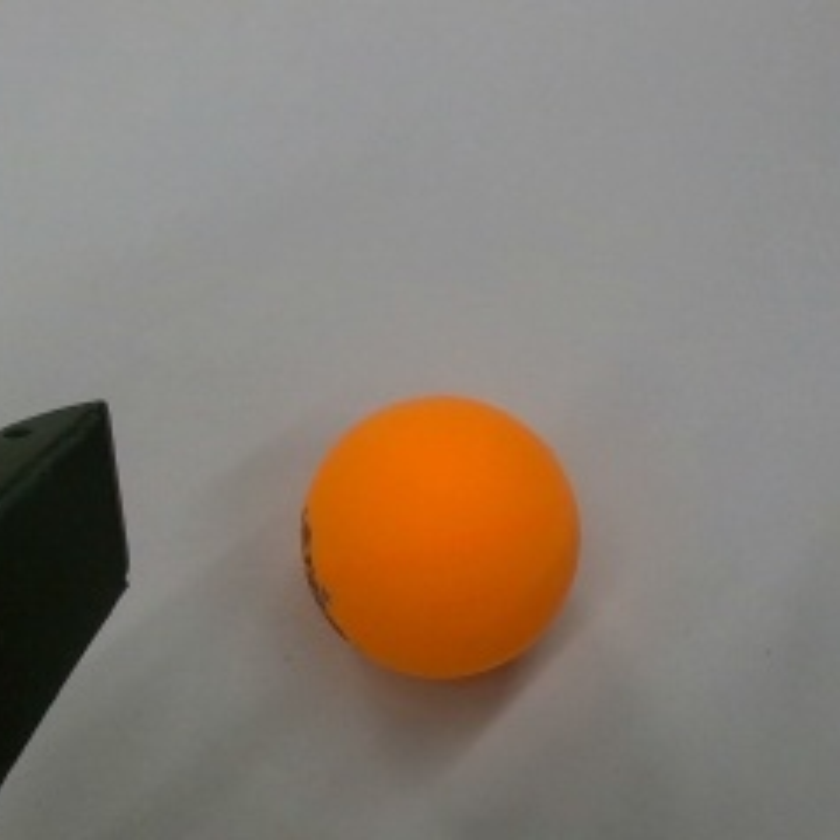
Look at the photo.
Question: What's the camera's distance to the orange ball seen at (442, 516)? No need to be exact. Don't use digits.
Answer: Four inches

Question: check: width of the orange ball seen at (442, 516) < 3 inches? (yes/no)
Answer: Yes

